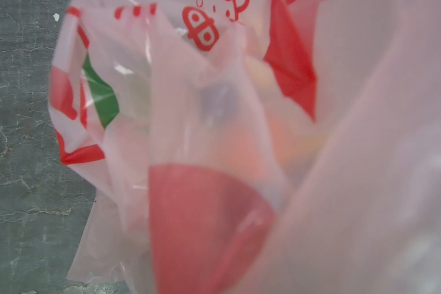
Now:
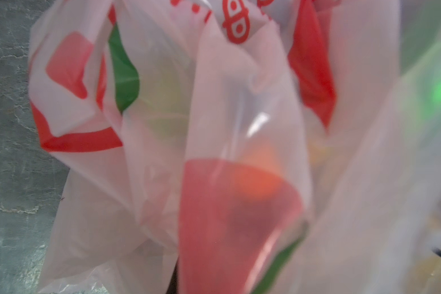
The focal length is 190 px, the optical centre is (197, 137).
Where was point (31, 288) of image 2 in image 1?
[65, 279]
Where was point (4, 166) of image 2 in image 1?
[47, 177]
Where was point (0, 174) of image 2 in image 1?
[45, 183]
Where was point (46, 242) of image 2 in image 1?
[77, 239]
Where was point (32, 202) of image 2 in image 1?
[66, 205]
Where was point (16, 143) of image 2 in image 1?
[55, 159]
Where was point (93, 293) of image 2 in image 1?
[116, 289]
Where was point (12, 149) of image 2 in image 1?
[52, 164]
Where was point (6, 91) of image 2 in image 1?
[49, 122]
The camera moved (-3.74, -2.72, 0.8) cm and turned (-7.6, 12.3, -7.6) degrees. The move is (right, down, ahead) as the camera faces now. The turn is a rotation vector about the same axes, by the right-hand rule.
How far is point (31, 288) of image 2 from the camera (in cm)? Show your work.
Match in image 1: (65, 279)
Lens distortion: small, but non-square pixels can throw off triangulation
Depth: about 13.7 cm
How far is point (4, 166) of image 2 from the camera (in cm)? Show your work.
Match in image 1: (47, 177)
Lens distortion: small
Without the rotation = (47, 177) rotated by (7.6, -12.3, 7.6) degrees = (-35, 130)
Parallax in x = -35 - 4 = -39 px
Pixels from centre = -35 - 197 = -232 px
Depth = (focal length * move right - pixels from centre * move ahead) / parallax = (190 * (-3.74) - (-232) * 0.8) / (-39) = (-710.6 - (-185.6)) / (-39) = -525 / (-39) = 13.5 cm
